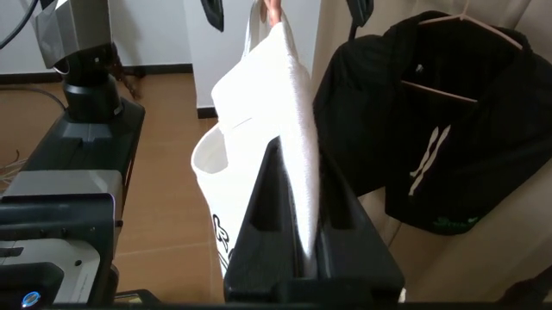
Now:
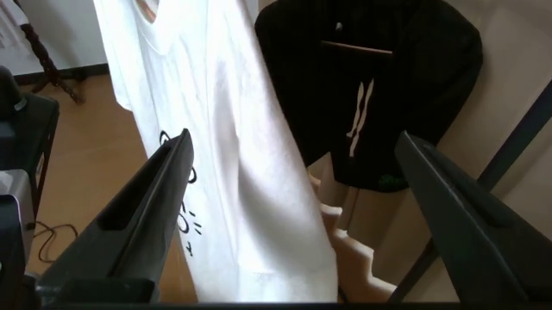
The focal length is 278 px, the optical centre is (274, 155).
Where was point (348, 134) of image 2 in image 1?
[412, 174]
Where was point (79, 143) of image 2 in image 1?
hidden
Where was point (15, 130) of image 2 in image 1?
[112, 132]
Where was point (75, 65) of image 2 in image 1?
[138, 63]
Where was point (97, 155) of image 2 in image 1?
[147, 149]
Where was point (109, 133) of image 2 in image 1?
[160, 130]
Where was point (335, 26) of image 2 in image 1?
[415, 67]
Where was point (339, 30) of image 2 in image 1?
[419, 72]
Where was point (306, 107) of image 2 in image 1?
[372, 141]
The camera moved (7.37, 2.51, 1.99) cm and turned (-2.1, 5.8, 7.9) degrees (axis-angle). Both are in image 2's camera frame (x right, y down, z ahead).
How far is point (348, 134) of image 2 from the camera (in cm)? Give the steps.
Same point in image 1: (412, 174)
Lens distortion: small
Corrected for the turn = (412, 174) rotated by (2.1, -5.8, -7.9) degrees = (379, 147)
Disparity in x = 379 - 348 = 31 px
Pixels from centre = 379 - 274 = 105 px
Depth = (focal length · move right - pixels from centre · move ahead) / disparity = (278 · 7.37 - 105 · 1.99) / 31 = (2048.86 - 208.95) / 31 = 1839.91 / 31 = 59.4 cm
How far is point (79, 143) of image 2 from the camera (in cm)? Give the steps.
Same point in image 1: hidden, so can't triangulate
Depth by eye ≈ 164.8 cm
